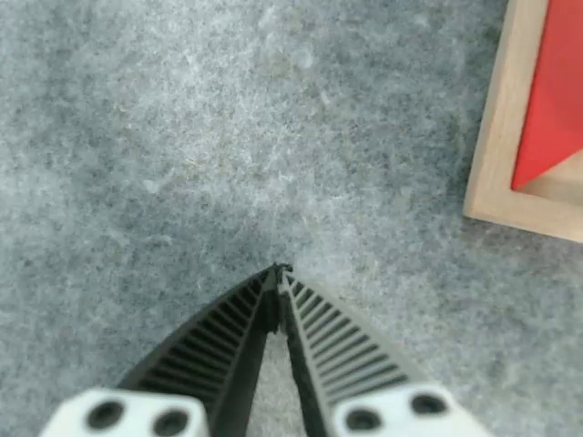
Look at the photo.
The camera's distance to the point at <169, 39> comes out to 5.7 inches.
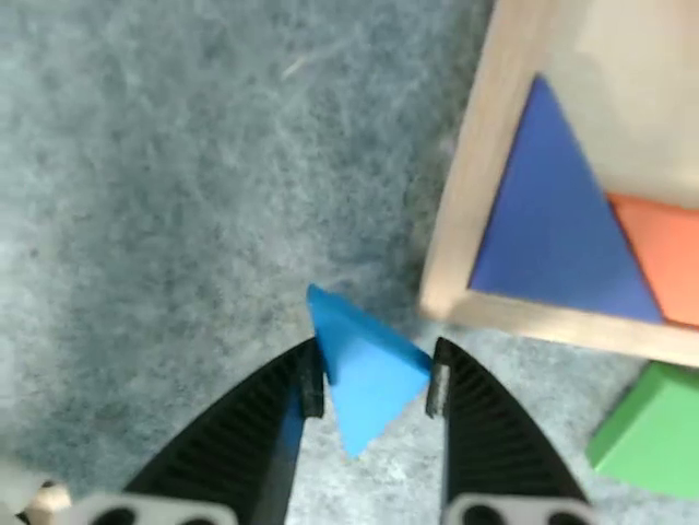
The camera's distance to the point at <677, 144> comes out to 4.3 inches.
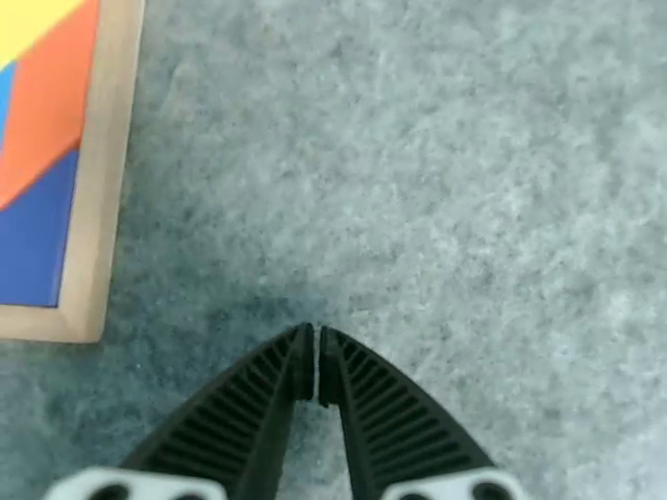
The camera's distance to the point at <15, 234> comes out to 5.5 inches.
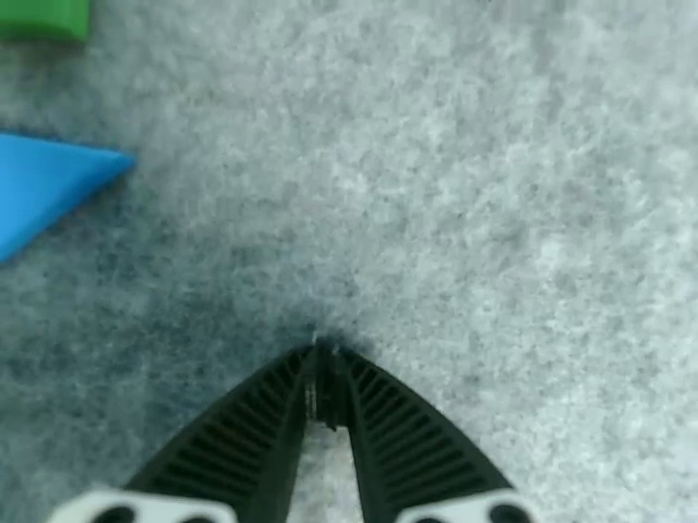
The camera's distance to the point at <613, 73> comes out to 4.4 inches.
